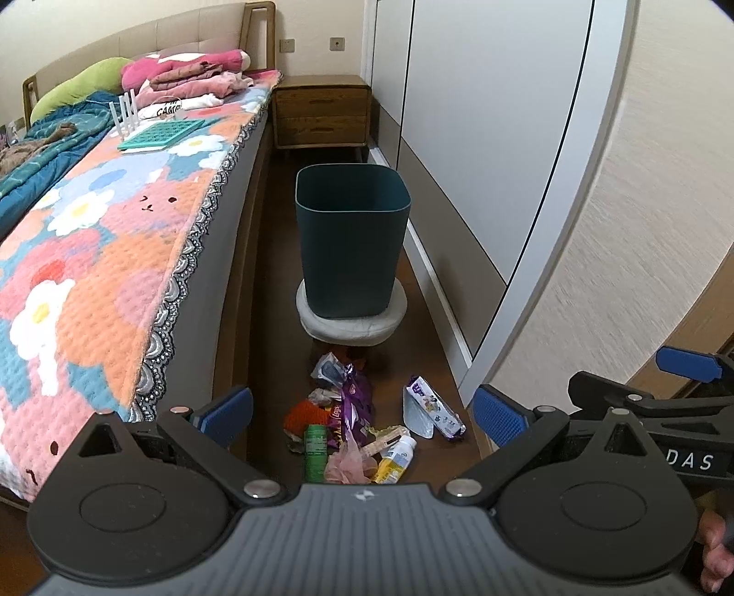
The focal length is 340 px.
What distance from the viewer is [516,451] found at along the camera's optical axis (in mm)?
69

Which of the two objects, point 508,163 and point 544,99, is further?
point 508,163

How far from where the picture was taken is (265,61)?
1.407 meters

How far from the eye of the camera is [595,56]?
0.253 m

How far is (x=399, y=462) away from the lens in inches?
25.36

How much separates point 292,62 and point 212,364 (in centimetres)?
173.7

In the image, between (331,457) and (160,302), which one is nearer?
(160,302)

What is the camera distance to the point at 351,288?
2.264 ft

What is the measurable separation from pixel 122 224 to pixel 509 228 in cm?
68.5

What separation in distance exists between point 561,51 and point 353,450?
30.34 inches

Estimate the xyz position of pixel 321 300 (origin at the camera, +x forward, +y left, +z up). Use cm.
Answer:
(71.1, 9.2, 0.8)

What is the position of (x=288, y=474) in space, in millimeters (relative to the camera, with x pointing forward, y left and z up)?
(630, 157, -349)

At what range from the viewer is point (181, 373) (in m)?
0.366

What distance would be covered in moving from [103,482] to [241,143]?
0.919 m

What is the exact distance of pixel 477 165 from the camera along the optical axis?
0.657 metres

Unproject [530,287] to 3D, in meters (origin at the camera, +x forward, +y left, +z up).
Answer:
(0.501, -0.262, 0.027)

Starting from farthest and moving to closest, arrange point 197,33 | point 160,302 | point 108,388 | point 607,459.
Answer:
point 197,33
point 160,302
point 108,388
point 607,459

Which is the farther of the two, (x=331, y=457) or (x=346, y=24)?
(x=346, y=24)

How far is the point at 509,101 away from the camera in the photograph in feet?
1.621

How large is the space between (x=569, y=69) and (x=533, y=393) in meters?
0.528

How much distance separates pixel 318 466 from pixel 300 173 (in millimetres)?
589

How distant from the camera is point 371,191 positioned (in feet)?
2.463

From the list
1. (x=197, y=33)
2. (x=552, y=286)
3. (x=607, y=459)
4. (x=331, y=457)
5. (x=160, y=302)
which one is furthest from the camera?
(x=197, y=33)
